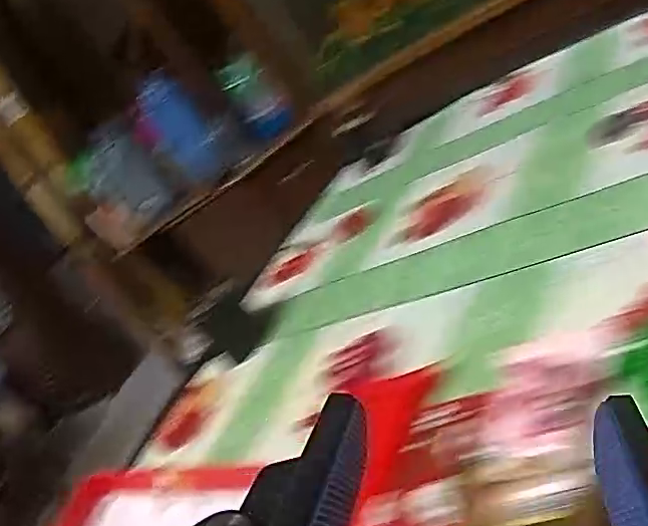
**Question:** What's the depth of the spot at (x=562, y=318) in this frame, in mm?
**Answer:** 293

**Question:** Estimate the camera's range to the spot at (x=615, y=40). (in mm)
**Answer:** 532

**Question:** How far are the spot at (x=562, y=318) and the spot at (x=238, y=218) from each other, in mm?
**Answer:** 1541

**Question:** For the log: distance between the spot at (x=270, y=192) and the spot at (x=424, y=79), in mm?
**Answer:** 536

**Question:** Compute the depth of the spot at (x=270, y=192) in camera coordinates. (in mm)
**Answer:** 1695

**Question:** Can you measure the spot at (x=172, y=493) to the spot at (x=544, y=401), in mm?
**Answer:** 291

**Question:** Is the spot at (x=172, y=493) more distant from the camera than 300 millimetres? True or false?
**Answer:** True

